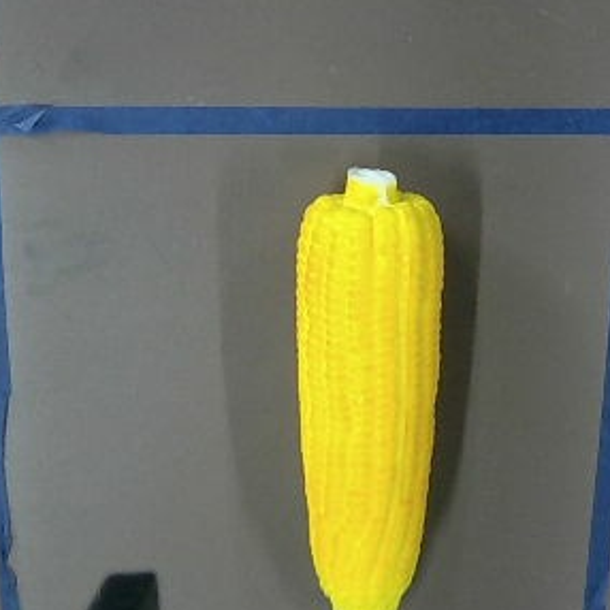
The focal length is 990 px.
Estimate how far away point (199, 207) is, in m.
0.358
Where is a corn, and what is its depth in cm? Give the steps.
Location: (370, 246)
Edge pixels: (301, 412), (434, 412)
Size in the image = 434 - 301 = 133 px
Real size: about 4.6 cm
Depth = focal length * real size / size in the image = 990 * 4.6 / 133 = 34.2 cm
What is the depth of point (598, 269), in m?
0.380
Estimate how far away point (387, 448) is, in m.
0.342
